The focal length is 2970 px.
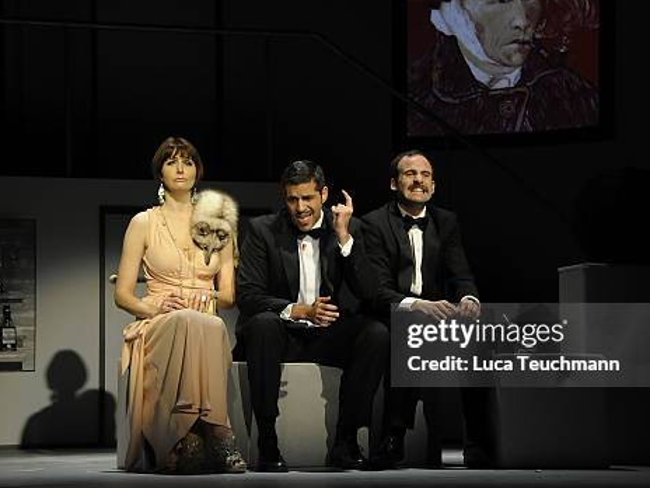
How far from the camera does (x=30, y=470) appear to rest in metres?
10.7

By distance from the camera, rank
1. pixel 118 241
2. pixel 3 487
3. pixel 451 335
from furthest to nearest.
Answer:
pixel 118 241 → pixel 451 335 → pixel 3 487

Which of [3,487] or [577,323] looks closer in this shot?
[3,487]

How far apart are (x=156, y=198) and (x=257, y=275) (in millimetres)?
4500

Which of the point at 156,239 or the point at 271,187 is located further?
the point at 271,187

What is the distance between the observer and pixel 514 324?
10.7 metres

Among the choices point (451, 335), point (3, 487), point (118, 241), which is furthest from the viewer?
point (118, 241)

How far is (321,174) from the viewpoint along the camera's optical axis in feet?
34.9

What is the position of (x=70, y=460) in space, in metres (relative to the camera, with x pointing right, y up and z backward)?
(-1.03, -0.88, -12.03)

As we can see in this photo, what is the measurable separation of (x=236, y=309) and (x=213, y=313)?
4305mm

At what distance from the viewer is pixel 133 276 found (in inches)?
431

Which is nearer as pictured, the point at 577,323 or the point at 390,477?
the point at 390,477

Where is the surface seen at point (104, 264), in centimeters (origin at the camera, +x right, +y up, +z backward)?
(-112, -10, -1506)

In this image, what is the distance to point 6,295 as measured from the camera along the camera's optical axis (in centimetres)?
1467

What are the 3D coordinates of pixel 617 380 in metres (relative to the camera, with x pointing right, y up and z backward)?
(1.09, -0.51, -11.08)

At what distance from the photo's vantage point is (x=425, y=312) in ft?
34.4

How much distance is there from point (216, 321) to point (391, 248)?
0.80 m

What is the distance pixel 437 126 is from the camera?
16.8 m

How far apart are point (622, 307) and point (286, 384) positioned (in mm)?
1511

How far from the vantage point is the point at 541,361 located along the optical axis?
10432mm

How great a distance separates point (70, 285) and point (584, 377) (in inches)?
190

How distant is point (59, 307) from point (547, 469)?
504 centimetres

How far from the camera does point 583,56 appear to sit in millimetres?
16179
